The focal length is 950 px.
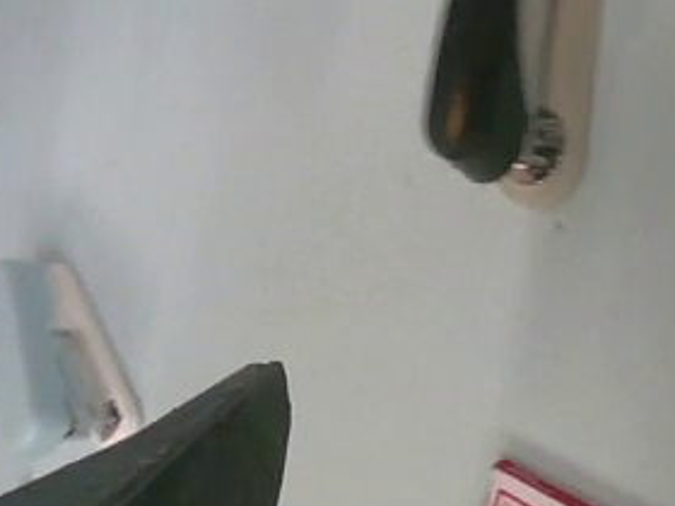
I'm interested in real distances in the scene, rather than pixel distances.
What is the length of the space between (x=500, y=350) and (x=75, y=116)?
28.6 cm

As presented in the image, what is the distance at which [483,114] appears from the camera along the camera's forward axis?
29.3 cm

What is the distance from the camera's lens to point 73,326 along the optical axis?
48.8 centimetres

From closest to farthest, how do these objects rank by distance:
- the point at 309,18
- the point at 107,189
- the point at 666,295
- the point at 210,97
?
the point at 666,295
the point at 309,18
the point at 210,97
the point at 107,189

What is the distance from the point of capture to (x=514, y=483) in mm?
328

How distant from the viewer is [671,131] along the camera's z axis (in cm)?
30.7

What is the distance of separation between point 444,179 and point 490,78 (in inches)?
3.13

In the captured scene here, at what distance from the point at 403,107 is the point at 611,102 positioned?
0.092 m

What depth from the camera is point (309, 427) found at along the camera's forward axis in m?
0.405

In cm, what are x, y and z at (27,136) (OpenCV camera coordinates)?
(-16.5, -6.3, 55.4)

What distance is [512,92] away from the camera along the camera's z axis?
297 millimetres

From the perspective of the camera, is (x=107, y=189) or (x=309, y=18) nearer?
(x=309, y=18)

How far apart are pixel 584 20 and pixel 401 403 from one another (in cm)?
16.2

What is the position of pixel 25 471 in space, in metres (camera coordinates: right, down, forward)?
(-0.162, 0.116, 0.532)

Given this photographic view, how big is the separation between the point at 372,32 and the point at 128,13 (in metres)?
0.161

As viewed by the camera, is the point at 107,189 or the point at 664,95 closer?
the point at 664,95

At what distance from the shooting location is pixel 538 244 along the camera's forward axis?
33.8cm

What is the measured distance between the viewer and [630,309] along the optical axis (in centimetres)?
31.3

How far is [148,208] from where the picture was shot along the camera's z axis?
0.483m

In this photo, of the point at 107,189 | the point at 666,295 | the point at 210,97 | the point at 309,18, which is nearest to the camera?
the point at 666,295

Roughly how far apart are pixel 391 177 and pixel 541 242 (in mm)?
75

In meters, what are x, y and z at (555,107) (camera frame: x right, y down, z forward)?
(0.077, -0.052, 0.328)

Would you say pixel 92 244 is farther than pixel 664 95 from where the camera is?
Yes
